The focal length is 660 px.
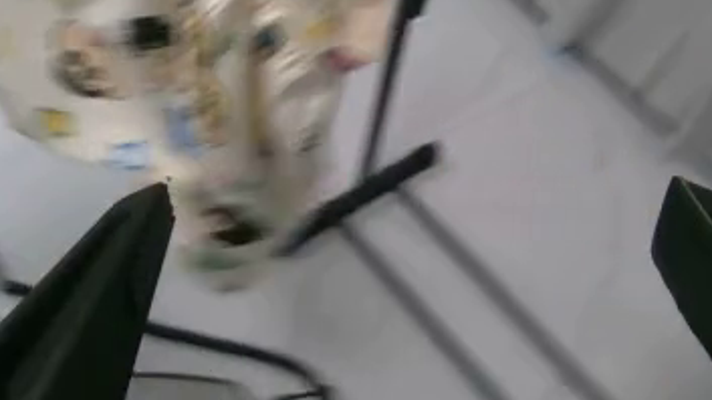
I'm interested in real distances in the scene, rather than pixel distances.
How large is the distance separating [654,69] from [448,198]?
58.2cm

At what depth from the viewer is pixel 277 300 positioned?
3.789 feet

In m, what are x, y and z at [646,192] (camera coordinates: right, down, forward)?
(0.625, -0.015, 1.396)

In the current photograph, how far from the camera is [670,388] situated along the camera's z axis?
1153 millimetres

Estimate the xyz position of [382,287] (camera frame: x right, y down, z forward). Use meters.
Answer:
(0.048, 0.160, 1.190)

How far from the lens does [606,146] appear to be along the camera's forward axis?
1456mm

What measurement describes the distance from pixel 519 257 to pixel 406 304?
256 millimetres

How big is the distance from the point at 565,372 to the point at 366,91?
0.709 m

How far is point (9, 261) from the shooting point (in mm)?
1102

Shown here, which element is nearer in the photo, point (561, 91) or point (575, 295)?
point (575, 295)

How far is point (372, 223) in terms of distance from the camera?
1.265m

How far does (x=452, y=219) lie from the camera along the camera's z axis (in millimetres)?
1300

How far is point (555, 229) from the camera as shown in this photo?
4.322 feet

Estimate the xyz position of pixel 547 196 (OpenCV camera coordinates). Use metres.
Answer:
(0.399, -0.006, 1.359)

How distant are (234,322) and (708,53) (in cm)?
110.2

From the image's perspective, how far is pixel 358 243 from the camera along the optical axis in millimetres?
1234

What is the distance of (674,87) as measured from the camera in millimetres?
1447

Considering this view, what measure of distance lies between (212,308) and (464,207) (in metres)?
0.532

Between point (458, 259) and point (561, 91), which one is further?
point (561, 91)

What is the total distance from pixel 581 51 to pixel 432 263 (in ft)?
2.369
